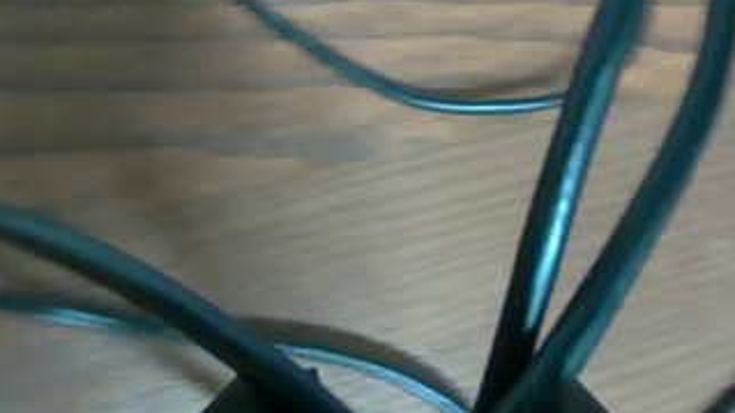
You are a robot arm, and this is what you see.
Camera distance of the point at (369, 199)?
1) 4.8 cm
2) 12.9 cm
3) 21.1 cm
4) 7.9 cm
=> 3)
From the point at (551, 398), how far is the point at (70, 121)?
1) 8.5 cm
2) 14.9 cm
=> 2)
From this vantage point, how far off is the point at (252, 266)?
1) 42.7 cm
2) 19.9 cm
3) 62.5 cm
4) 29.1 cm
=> 2)
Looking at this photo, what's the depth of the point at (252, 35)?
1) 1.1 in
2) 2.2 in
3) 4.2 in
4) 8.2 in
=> 4)
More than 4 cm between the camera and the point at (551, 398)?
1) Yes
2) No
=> 1)
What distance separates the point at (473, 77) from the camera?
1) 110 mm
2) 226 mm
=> 2)
